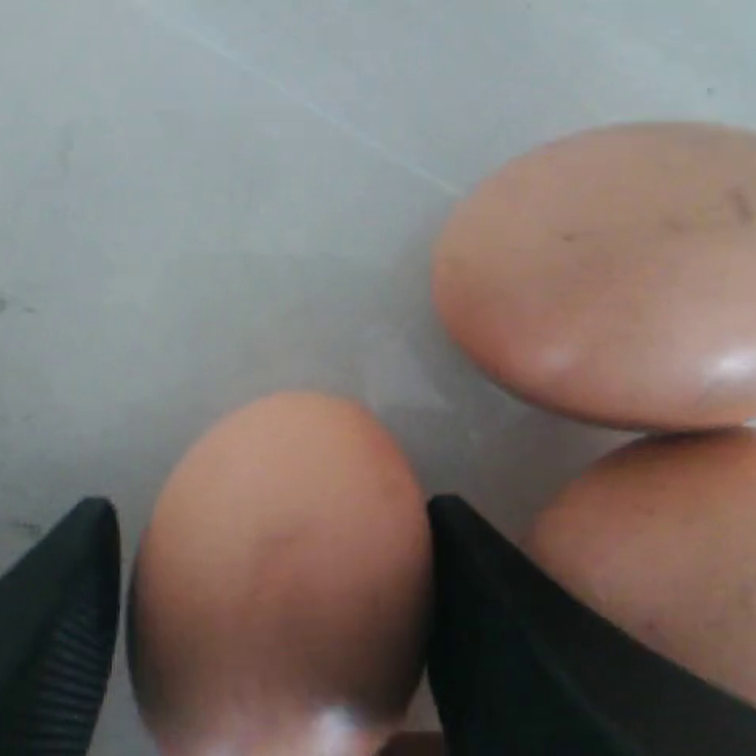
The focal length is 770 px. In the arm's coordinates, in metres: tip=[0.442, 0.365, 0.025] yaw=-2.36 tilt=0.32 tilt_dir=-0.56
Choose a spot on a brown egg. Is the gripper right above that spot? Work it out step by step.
Brown egg: at (279, 585)
Spot straight below the gripper: (272, 552)
Gap right in the picture ~ 0.002 m
Gap up in the picture ~ 0.004 m
Picture right, in the arm's axes = (cos(yaw), sin(yaw)) = (cos(-2.36), sin(-2.36)) = (-0.710, -0.704)
Picture up, in the arm's axes = (-sin(yaw), cos(yaw)) = (0.704, -0.710)
Move = gap right * picture right + gap up * picture up = 0.002 * (-0.710, -0.704) + 0.004 * (0.704, -0.710) = (0.001, -0.004) m
New position = tip + move = (0.442, 0.365) + (0.001, -0.004) = (0.443, 0.361) m
Distance to move = sqrt(0.001**2 + (-0.004)**2) = 0.004 m
Lined up (within 0.02 m)? 0.004 < 0.02, so yes
